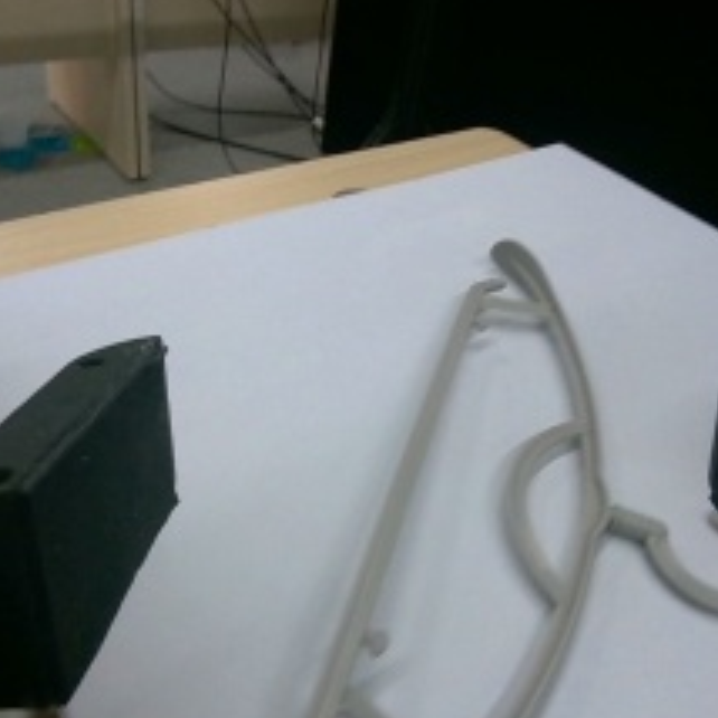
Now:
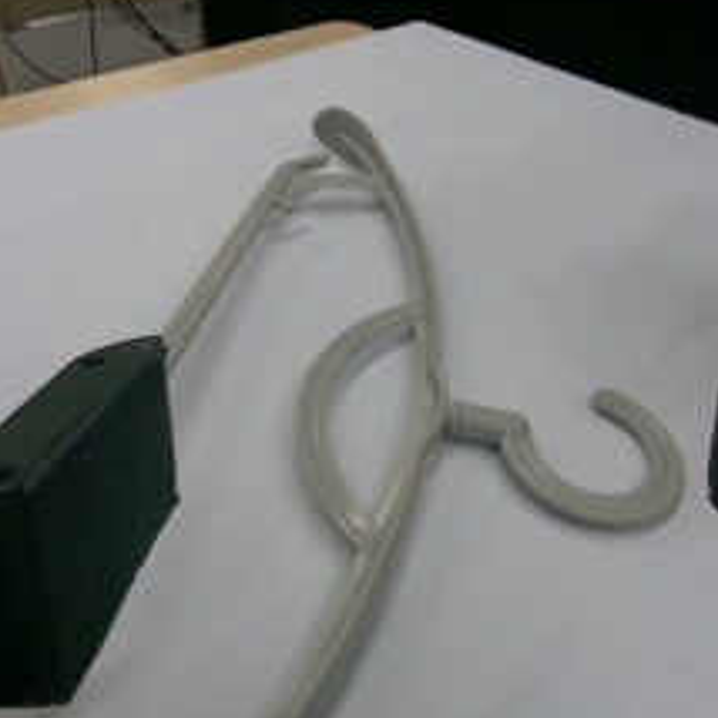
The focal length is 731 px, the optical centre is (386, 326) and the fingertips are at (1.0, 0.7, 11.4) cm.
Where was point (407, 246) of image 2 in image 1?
[570, 367]
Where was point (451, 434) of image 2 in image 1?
[611, 529]
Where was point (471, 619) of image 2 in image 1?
[630, 664]
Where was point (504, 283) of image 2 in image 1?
[642, 408]
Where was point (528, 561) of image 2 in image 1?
[666, 631]
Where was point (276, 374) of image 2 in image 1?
[482, 464]
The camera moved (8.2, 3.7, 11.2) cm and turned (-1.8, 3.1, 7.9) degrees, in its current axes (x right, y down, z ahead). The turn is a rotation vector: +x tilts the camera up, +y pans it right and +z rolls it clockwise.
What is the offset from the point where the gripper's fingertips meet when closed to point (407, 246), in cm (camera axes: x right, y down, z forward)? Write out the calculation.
In image 1: (570, 367)
Lens distortion: small
Without the rotation = (570, 367) rotated by (1.8, -3.1, -7.9) degrees = (531, 321)
Shift in x = 531 − 407 = 124 px
Pixels from centre = 531 − 386 = 145 px
Depth = (focal length × move right − pixels from centre × move ahead) ÷ shift = (731 × 8.2 − 145 × 11.2) ÷ 124 = (5994.2 − 1624) ÷ 124 = 4370.2 ÷ 124 = 35.2 cm
Right of the camera = (x − centre x) × depth ÷ focal length = (407 − 386) × 35.2 ÷ 731 = 1.0 cm
Down from the camera = (y − centre y) × depth ÷ focal length = (246 − 326) × 35.2 ÷ 731 = -3.9 cm
From the fingertips = (right, down, depth) − fingertips = (1.0, -3.9, 35.2) − (1.0, 0.7, 11.4) = (0.0, -4.6, 23.8) cm
Would closing now pinch that exact spot? no
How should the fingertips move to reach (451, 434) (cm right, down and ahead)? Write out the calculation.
In image 1: (611, 529)
Lens distortion: small
Without the rotation = (611, 529) rotated by (1.8, -3.1, -7.9) degrees = (590, 472)
Shift in x = 590 − 451 = 139 px
Pixels from centre = 590 − 386 = 204 px
Depth = (focal length × move right − pixels from centre × move ahead) ÷ shift = (731 × 8.2 − 204 × 11.2) ÷ 139 = (5994.2 − 2284.8) ÷ 139 = 3709.4 ÷ 139 = 26.7 cm
Right of the camera = (x − centre x) × depth ÷ focal length = (451 − 386) × 26.7 ÷ 731 = 2.4 cm
Down from the camera = (y − centre y) × depth ÷ focal length = (434 − 326) × 26.7 ÷ 731 = 3.9 cm
From the fingertips = (right, down, depth) − fingertips = (2.4, 3.9, 26.7) − (1.0, 0.7, 11.4) = (1.4, 3.2, 15.3) cm
Would closing now pinch that exact spot? no
